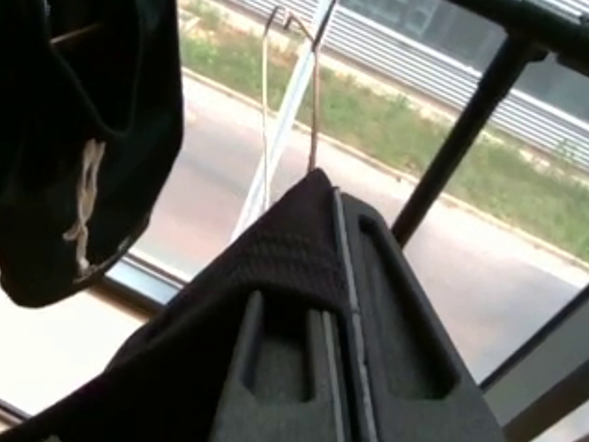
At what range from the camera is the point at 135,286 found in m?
1.320

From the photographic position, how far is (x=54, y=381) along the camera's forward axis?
1.272 meters

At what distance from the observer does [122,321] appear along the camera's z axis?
141.4cm

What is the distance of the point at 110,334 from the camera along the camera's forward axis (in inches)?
54.48

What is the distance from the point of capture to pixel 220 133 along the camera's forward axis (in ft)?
3.358

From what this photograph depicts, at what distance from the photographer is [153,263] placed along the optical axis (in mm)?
1332
